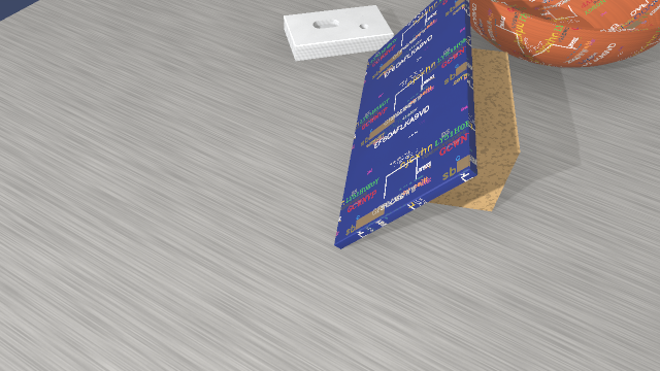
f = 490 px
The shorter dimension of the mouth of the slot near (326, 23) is 0.4 inches.
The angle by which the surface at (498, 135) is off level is 0 deg.
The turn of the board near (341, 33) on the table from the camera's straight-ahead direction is 73 deg.
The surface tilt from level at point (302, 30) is 0 deg.
